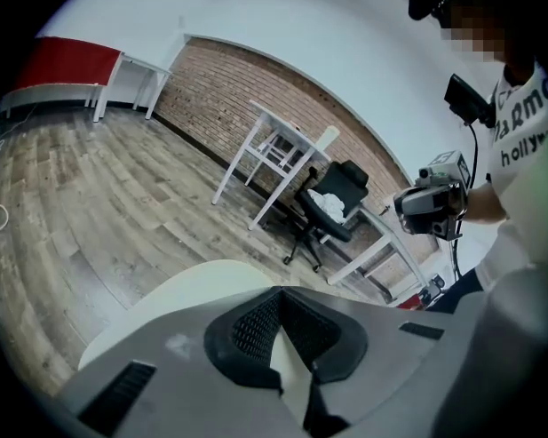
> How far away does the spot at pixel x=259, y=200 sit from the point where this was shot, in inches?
62.0 in.
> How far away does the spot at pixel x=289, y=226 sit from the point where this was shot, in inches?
58.8 in.
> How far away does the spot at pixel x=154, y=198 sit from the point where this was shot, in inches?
26.1 in.
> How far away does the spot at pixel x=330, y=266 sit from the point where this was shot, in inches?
56.4 in.
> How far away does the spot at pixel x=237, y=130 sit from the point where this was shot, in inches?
56.5 in.
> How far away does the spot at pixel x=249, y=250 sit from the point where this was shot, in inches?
34.3 in.
